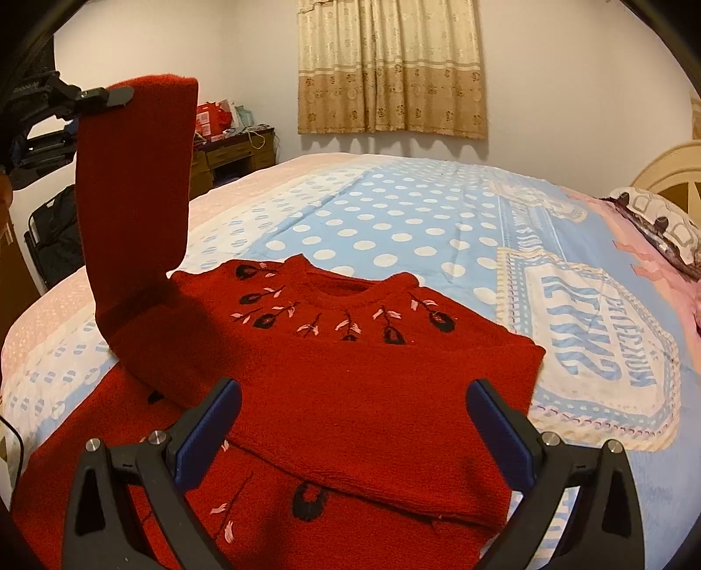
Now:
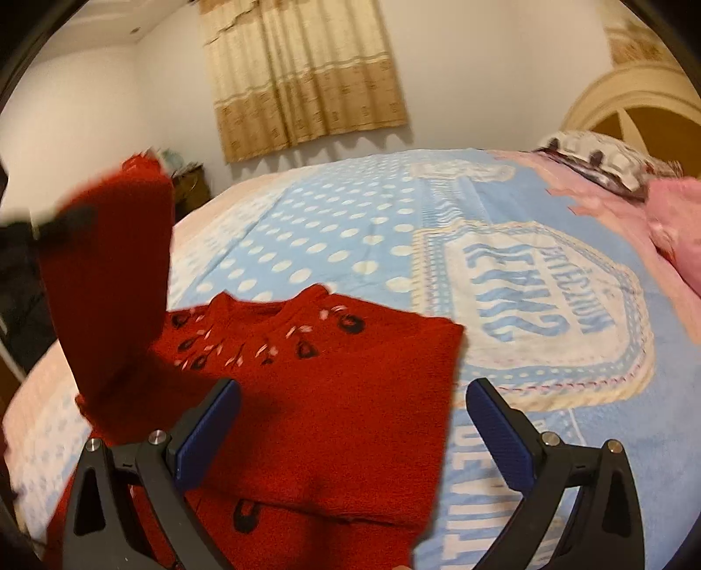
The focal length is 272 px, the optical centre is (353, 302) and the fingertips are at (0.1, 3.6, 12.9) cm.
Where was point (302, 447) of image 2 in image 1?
[383, 436]
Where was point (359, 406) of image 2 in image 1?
[445, 404]
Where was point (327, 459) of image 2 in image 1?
[409, 453]
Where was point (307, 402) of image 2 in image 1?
[392, 390]
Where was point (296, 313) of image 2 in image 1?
[385, 296]
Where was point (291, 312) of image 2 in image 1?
[378, 294]
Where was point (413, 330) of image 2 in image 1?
[499, 342]
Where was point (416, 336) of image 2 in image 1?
[502, 348]
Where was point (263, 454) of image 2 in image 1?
[338, 436]
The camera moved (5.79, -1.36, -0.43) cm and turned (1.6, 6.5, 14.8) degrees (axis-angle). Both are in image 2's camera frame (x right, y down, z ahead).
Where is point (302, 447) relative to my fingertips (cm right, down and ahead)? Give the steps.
Same point in image 1: (383, 436)
Lens distortion: too large to triangulate
Depth by eye ≈ 16.0 cm
Right of the camera ≈ -3.4 cm
Down from the camera ≈ 9.6 cm
Offset = (right, down, depth) − fingertips = (-3.4, 9.6, 16.0) − (0.1, 3.6, 12.9) = (-3.5, 6.0, 3.1) cm
Is that point where the fingertips would close? no
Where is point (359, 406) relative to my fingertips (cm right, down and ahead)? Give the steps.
Same point in image 1: (445, 404)
Lens distortion: too large to triangulate
Depth by eye ≈ 18.0 cm
Right of the camera ≈ 0.4 cm
Down from the camera ≈ 7.2 cm
Offset = (right, down, depth) − fingertips = (0.4, 7.2, 18.0) − (0.1, 3.6, 12.9) = (0.3, 3.6, 5.1) cm
Is that point where the fingertips would close? no
